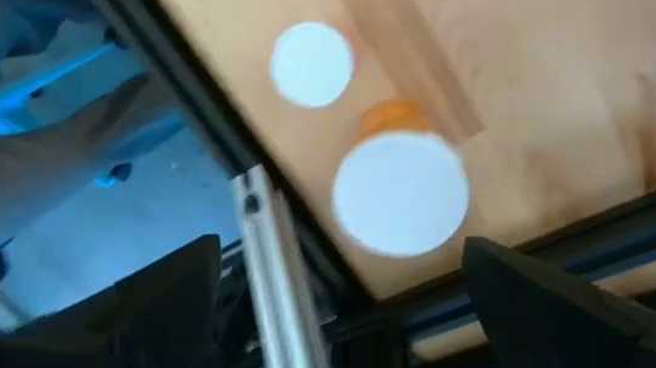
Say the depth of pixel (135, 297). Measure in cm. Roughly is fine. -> Roughly 7cm from the viewpoint.
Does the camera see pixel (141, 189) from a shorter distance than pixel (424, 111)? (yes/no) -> No.
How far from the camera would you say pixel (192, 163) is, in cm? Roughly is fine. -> Maybe 109cm.
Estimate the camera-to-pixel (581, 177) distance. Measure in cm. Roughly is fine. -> Depth: 19cm.
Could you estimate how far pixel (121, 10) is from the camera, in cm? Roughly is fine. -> It's roughly 18cm from the lens.
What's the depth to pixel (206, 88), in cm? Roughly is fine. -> Close to 19cm.
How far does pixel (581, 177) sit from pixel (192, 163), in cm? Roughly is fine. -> About 104cm apart.
